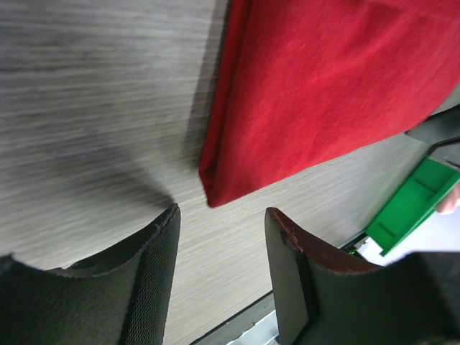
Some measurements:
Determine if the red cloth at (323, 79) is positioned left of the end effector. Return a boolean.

false

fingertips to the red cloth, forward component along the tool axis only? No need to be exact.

Looks like 4 cm.

